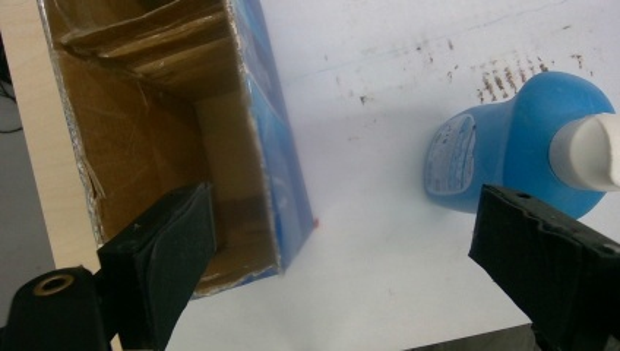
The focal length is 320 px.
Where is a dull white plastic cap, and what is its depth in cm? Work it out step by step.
Location: (584, 149)
Opposite edges: (584, 117), (584, 189)
Span in pixels = 189 - 117 = 72 px
Real span ≈ 3.0 cm
Depth = focal length * real span / span in pixels = 320 * 3.0 / 72 = 13.3 cm
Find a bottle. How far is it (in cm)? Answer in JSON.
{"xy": [532, 144], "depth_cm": 15.3}
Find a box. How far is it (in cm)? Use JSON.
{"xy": [164, 65], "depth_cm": 23.8}
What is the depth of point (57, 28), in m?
0.18
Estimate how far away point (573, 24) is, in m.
0.31
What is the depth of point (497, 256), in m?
0.09
